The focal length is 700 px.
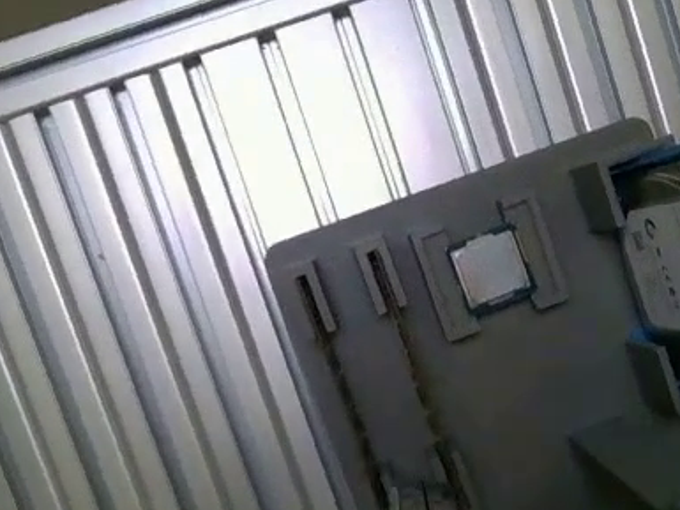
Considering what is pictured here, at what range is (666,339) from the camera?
32.4 centimetres

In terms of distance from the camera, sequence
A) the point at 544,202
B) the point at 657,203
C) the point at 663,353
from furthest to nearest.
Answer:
the point at 544,202, the point at 663,353, the point at 657,203

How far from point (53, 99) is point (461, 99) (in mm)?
204

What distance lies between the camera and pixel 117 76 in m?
0.359

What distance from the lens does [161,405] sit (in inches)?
14.19

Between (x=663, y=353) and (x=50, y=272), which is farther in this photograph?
(x=50, y=272)

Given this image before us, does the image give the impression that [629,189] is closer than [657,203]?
No

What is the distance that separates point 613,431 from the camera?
33.5cm

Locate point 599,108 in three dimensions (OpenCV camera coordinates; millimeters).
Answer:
(133, -75, 357)

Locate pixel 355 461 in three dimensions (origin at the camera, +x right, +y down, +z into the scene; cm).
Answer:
(0.8, 10.5, 34.8)

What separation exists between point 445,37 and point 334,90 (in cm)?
6.2

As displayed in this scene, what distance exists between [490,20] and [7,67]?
240 millimetres

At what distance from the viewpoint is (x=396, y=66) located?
358mm

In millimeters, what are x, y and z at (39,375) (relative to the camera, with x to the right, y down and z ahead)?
(-154, 62, 361)

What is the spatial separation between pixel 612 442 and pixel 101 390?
0.845ft

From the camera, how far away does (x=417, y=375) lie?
0.347 m

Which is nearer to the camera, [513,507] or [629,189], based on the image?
[629,189]

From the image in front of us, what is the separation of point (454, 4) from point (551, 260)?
5.41 inches

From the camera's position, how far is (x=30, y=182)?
0.361 metres

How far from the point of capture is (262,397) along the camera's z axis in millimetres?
360

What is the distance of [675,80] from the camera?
35.7cm

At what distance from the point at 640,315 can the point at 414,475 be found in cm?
14.1

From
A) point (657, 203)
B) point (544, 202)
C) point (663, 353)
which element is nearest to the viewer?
point (657, 203)
